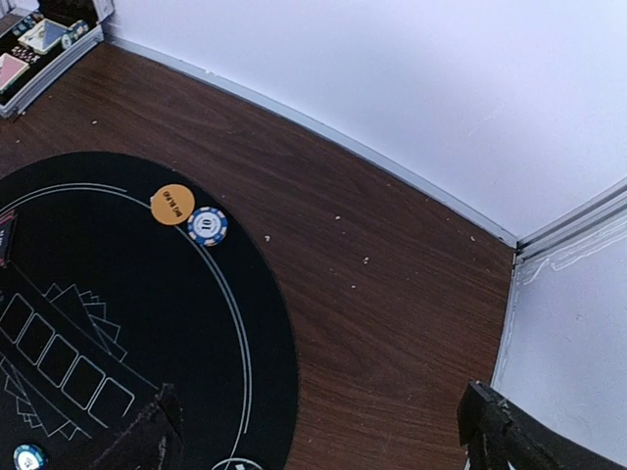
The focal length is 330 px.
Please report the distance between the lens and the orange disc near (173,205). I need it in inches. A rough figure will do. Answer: 13 in from the camera.
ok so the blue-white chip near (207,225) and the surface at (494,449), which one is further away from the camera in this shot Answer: Farther: the blue-white chip near (207,225)
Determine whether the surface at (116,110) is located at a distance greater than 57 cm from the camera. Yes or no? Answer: No
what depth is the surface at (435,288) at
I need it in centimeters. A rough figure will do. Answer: Around 38 cm.
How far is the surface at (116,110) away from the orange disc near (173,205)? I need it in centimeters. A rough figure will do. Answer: It's about 18 cm.
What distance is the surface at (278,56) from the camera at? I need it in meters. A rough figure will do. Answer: About 0.37 m.
